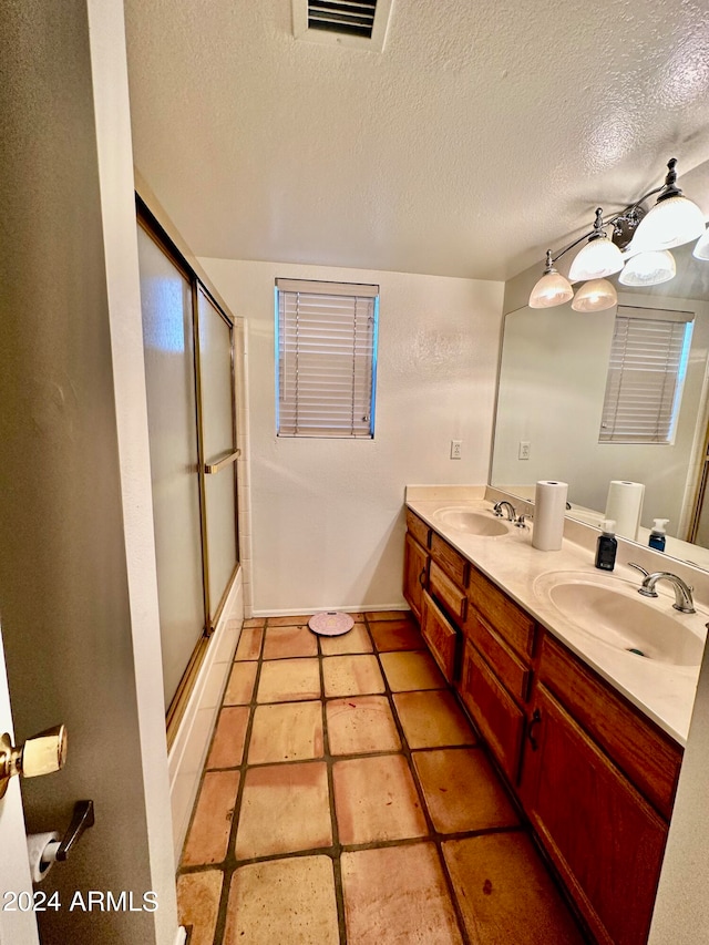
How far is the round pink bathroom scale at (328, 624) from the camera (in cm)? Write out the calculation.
Endpoints: (307, 625), (354, 625)
True span ≈ 29.9 cm
Span in pixels = 354 - 307 = 47 px
Focal length ≈ 350 px
Distance = focal length · true span / span in pixels = 350 · 29.9 / 47 = 222.7 cm
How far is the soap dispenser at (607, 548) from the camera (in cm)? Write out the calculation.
Endpoints: (610, 520), (604, 571)
True span ≈ 19.3 cm
Span in pixels = √((610 - 604)² + (571 - 520)²) = 51 px
Distance = focal length · true span / span in pixels = 350 · 19.3 / 51 = 132.5 cm
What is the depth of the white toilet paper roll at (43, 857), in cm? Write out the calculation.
Endpoints: (39, 833), (39, 883)
True span ≈ 7.5 cm
Span in pixels = 883 - 833 = 50 px
Distance = focal length · true span / span in pixels = 350 · 7.5 / 50 = 52.5 cm
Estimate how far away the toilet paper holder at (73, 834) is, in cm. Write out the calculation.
Endpoints: (88, 799), (63, 861)
True span ≈ 11.4 cm
Span in pixels = √((88 - 63)² + (861 - 799)²) = 67 px
Distance = focal length · true span / span in pixels = 350 · 11.4 / 67 = 59.6 cm
